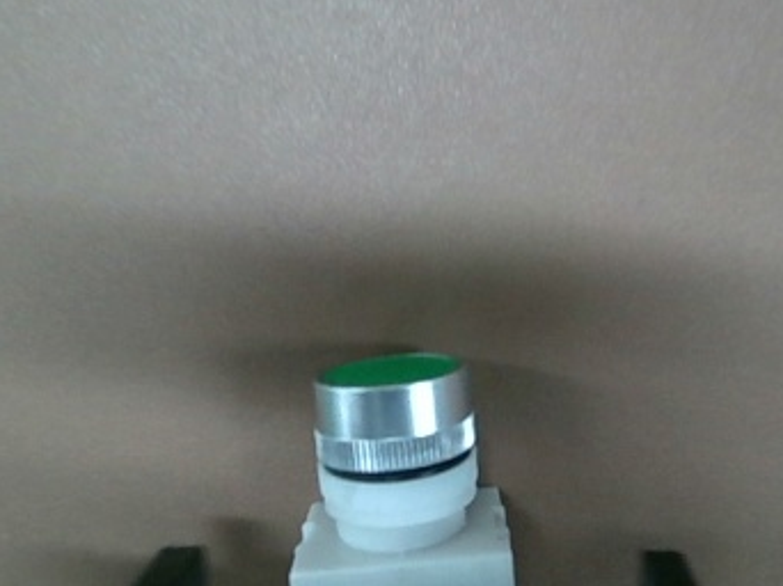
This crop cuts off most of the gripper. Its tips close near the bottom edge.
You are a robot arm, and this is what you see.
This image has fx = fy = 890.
I'm the arm. In my wrist camera, how far is the upright green button at (399, 545) above or below where I'm pointing (meters)?
Move 0.015 metres up.
Along the viewing direction, how far away is the upright green button at (399, 545) (meters)?
The camera is 0.145 metres from the upright green button at (399, 545).
Measure the sideways offset of the upright green button at (399, 545) from the jaws. In meters, please.
Should be 0.003 metres left.
